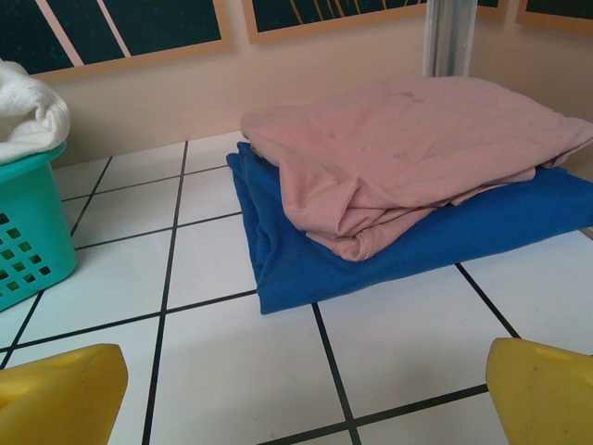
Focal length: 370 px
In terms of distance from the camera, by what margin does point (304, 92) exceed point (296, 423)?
In this image, point (304, 92) is behind point (296, 423) by roughly 0.297 m.
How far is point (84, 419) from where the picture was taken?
Point (84, 419) has a depth from the camera of 0.078 m.
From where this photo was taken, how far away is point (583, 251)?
Point (583, 251) sits 0.238 m from the camera.
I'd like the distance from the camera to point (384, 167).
As far as I can tell, point (384, 167) is 0.277 m from the camera.
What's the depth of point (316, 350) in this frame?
In this image, the depth of point (316, 350) is roughly 0.207 m.
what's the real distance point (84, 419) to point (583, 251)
The distance separating point (84, 419) and point (583, 251) is roughly 0.285 m.
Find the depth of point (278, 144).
Looking through the camera, point (278, 144) is about 0.305 m away.
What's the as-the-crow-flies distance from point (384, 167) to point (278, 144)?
In the real scene, point (384, 167) and point (278, 144) are separated by 0.090 m, point to point.
